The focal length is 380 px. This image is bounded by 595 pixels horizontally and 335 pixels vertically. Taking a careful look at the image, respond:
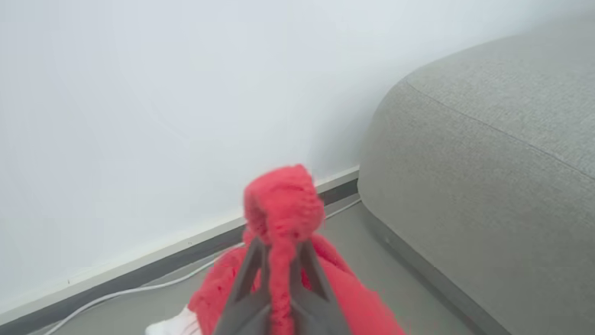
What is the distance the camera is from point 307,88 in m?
0.64

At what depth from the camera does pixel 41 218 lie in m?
0.51

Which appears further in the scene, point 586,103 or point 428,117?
point 428,117

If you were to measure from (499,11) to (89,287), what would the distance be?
92.3 centimetres

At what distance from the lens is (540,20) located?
2.855 feet

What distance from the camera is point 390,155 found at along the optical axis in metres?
0.57

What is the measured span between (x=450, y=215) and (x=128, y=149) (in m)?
0.45

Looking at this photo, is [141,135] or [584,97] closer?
[584,97]

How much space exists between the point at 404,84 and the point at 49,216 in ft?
1.78

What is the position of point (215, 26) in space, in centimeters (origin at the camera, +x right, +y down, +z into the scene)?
(-10.6, -18.2, 49.5)

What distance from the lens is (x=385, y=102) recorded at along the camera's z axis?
0.59 m

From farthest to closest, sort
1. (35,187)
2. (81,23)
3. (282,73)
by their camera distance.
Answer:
(282,73) → (35,187) → (81,23)

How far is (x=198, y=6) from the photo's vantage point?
18.52 inches

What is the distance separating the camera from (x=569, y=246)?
0.37 m

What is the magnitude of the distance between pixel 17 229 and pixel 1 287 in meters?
0.12

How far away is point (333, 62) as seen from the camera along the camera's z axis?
634 millimetres

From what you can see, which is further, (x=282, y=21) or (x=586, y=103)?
(x=282, y=21)

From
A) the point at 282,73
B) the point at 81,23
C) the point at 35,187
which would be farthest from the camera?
the point at 282,73

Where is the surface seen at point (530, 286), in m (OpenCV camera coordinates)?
(0.261, 0.133, 0.419)

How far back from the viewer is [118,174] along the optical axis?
538 millimetres

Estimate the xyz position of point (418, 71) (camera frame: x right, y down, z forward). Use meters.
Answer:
(0.179, -0.141, 0.572)

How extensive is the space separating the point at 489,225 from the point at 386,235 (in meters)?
0.25

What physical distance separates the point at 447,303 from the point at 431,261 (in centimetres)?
11.4
